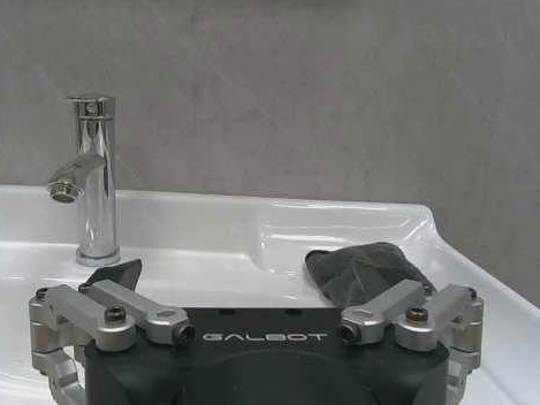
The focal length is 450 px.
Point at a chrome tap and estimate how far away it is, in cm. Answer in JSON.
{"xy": [69, 185], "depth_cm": 39.6}
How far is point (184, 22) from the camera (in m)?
0.547
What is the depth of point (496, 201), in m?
0.588
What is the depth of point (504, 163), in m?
0.580
